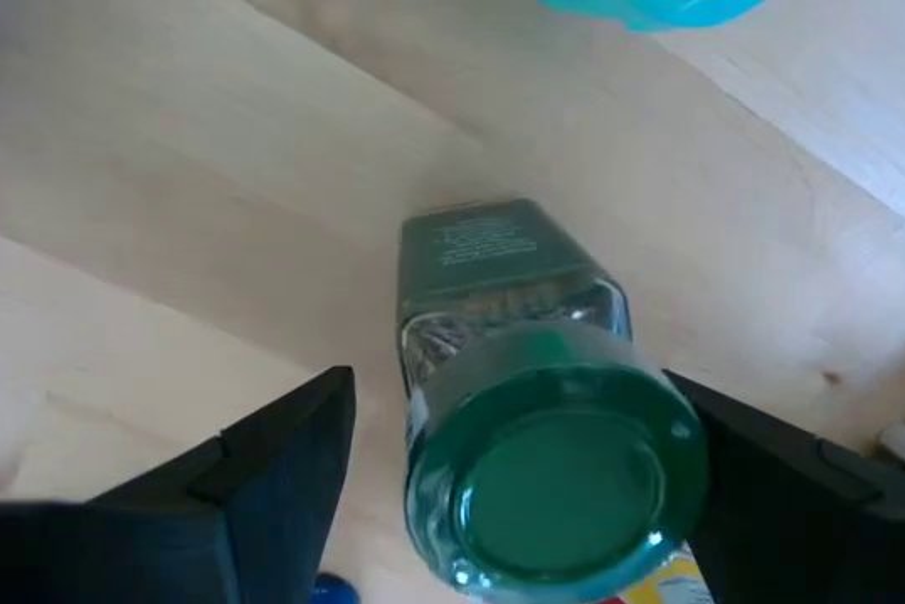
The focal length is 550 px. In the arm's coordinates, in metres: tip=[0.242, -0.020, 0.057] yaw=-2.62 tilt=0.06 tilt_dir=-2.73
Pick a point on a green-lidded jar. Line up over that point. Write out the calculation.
Green-lidded jar: at (544, 419)
Where the gripper would land: (506, 393)
Error right in the picture ≈ -0.001 m
Error up in the picture ≈ 0.017 m, after correcting for the viewing angle (in raw pixels, the point is below the landing spot)
Picture right, in the arm's axes = (cos(yaw), sin(yaw)) = (cos(-2.62), sin(-2.62)) = (-0.867, -0.498)
Picture up, in the arm's axes = (-sin(yaw), cos(yaw)) = (0.498, -0.867)
Move = error right · picture right + error up · picture up = -0.001 · (-0.867, -0.498) + 0.017 · (0.498, -0.867) = (0.009, -0.014) m
New position = tip + move = (0.242, -0.020) + (0.009, -0.014) = (0.251, -0.034) m
Distance to move = √(0.009² + (-0.014)²) = 0.017 m
Lined up before moving (within 0.02 m)? 0.017 < 0.02, so yes
